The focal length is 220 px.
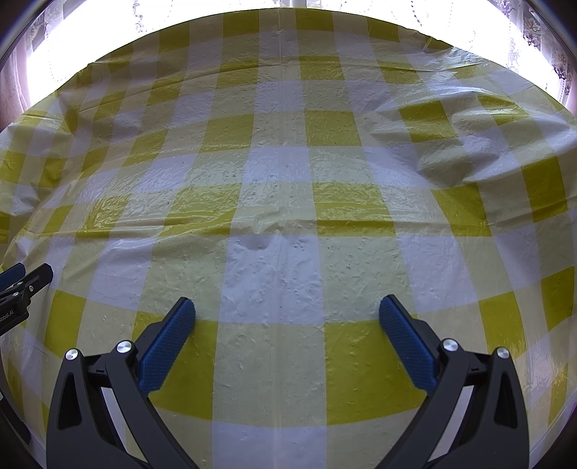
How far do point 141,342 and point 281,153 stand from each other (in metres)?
0.19

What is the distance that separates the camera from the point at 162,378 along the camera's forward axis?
0.213 feet

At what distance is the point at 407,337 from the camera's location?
0.248 ft

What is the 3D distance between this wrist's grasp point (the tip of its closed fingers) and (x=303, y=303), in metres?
0.01

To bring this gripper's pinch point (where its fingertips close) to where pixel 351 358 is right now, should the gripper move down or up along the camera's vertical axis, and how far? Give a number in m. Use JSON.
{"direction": "down", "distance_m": 0.023}

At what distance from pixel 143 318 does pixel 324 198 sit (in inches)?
5.93

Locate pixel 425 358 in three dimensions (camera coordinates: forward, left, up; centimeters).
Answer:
(6.0, -4.9, -4.2)

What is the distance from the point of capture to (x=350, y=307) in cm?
11.5

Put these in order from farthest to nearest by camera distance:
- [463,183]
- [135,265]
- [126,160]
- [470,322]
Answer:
[126,160]
[463,183]
[135,265]
[470,322]

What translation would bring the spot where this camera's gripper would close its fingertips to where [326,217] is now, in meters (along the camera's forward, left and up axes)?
(0.023, -0.026, 0.053)

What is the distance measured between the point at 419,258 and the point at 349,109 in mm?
187

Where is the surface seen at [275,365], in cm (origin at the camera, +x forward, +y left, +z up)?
(9.8, 0.6, -6.2)

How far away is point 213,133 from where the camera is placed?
0.22 metres

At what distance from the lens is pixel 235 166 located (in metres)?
0.19

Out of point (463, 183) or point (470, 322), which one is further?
point (463, 183)

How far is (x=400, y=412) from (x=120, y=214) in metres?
0.25

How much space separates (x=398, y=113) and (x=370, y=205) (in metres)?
0.14

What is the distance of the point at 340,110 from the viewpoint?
8.63 inches

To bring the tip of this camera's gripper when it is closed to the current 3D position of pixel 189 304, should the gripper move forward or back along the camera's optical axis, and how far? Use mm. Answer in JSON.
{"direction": "back", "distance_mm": 23}

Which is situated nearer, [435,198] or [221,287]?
[221,287]

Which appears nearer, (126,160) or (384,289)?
(384,289)

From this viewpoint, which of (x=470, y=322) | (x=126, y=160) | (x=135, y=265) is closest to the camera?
(x=470, y=322)

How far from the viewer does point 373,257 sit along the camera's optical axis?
0.13m

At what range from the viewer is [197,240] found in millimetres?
141

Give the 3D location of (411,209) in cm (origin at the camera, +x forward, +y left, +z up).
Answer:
(15.8, -9.8, 2.5)

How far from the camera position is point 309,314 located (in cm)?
11.4

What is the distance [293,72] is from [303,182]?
7.16 inches
